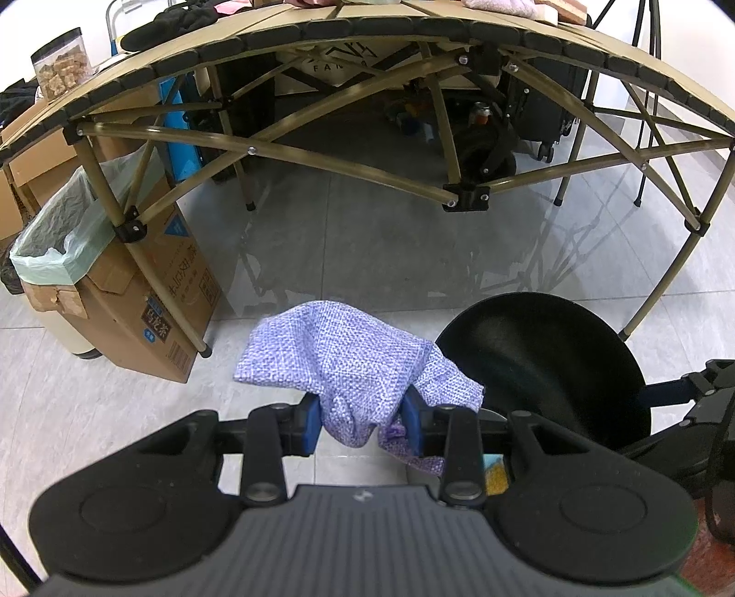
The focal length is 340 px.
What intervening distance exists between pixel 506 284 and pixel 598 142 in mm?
1049

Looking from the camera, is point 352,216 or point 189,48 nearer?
point 189,48

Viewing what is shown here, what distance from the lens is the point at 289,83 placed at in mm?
678

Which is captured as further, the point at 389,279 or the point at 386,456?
the point at 389,279

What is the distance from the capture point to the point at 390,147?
39.45 inches

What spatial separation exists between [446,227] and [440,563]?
2.563ft

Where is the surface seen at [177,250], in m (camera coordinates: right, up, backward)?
(-0.317, 0.096, -0.513)

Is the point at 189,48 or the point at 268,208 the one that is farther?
the point at 268,208

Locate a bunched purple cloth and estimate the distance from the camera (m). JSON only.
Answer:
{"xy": [348, 353], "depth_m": 0.138}

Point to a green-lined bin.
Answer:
(55, 239)

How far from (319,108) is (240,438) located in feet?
0.881

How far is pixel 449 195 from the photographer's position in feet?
1.062

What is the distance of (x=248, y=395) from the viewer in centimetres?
55.1

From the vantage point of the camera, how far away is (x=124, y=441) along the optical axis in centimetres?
49.1

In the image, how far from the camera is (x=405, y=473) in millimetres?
466

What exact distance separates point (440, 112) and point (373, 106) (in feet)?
3.144

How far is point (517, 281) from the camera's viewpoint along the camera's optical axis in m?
0.666

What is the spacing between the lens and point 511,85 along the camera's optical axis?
2.016 ft

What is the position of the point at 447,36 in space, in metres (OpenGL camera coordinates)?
(0.046, 0.150, -0.142)

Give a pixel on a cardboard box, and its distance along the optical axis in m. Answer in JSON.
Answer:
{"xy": [151, 293], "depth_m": 0.453}
